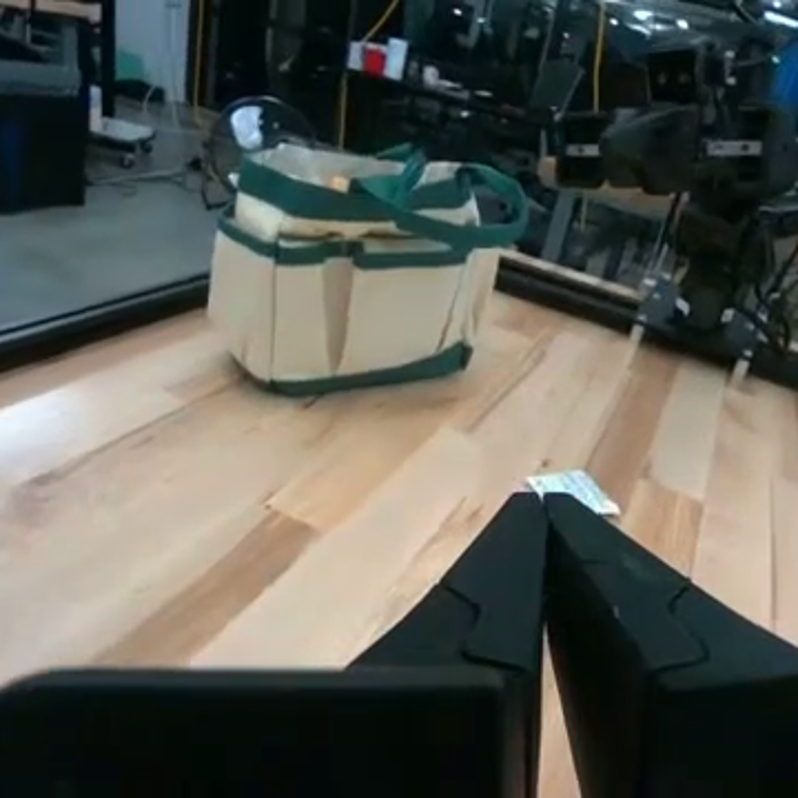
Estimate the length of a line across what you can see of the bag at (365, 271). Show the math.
Physical size ≈ 19.1 cm
Endpoints: (214, 266), (494, 277)
Size in the image = √((494 − 214)² + (277 − 266)²) = 280 px
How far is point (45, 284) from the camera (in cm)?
235.6
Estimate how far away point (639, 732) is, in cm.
6.1
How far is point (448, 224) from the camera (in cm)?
46.2
